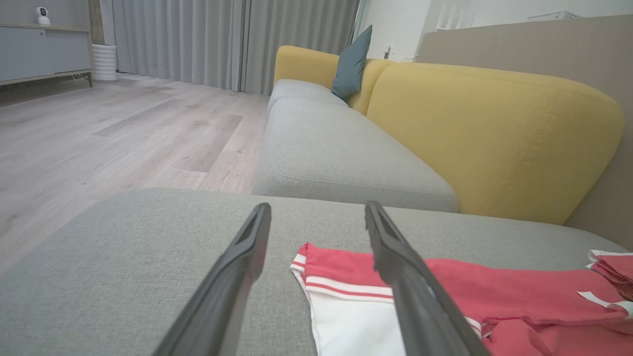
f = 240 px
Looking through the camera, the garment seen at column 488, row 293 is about 243 mm away.
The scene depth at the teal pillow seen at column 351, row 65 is 1727 mm.
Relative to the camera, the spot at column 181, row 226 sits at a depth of 306 mm.
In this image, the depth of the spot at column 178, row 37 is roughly 3010 mm.
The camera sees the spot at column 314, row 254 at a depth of 253 mm.
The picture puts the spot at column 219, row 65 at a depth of 3203 mm.
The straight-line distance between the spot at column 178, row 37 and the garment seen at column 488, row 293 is 3947 mm.
